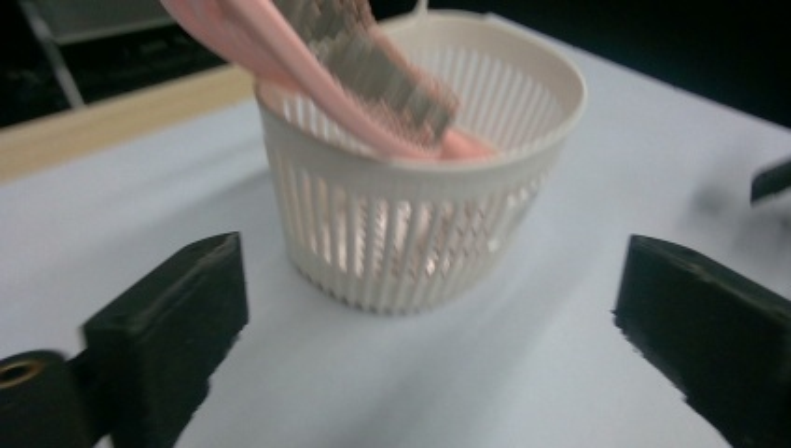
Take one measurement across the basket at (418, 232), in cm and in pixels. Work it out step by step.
Physical size: about 16.1 cm
Edges: (282, 227), (584, 80)
Apparent size = sqrt((584 - 282)^2 + (227 - 80)^2) = 336 px
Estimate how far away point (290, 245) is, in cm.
20.7
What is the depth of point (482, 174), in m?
0.140
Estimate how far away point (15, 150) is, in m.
0.296
